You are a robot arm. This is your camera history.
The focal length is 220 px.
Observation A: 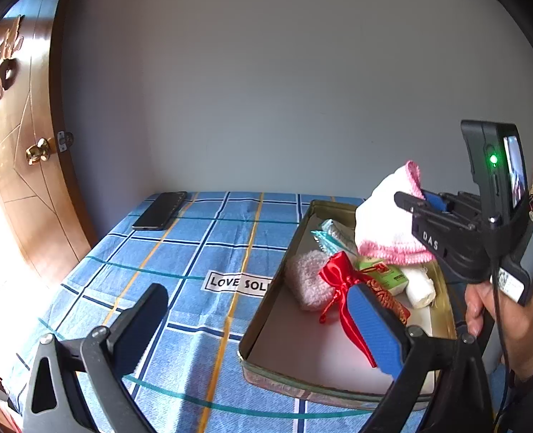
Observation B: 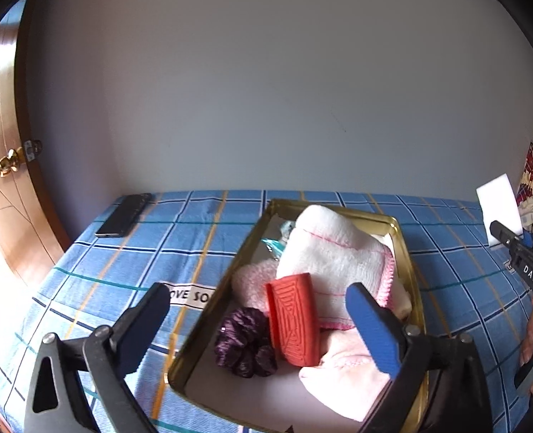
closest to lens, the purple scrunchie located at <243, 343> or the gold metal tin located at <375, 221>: the purple scrunchie
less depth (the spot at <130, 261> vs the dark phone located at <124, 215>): the spot at <130, 261>
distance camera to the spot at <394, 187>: 44.8 cm
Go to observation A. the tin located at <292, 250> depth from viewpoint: 25.9 cm
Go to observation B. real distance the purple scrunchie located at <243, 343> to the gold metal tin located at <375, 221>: 24.9 cm
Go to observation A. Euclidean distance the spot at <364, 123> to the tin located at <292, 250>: 33.1 cm
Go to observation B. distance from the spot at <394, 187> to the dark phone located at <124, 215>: 60.0 cm
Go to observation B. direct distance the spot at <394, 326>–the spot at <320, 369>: 9.5 cm
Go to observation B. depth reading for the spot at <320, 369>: 13.0 cm
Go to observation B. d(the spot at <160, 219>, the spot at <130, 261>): 12.0 cm
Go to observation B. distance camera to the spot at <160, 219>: 37.9 cm
